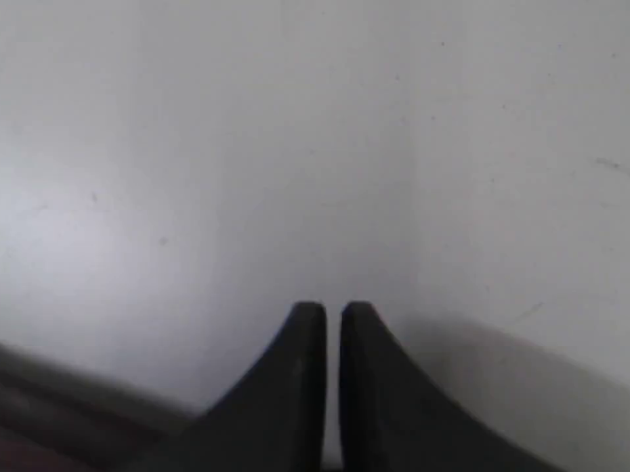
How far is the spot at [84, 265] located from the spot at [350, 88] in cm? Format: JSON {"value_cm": 8.3}
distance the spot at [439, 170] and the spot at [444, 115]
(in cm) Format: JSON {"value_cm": 1.3}
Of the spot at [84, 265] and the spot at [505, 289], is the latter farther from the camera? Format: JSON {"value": false}
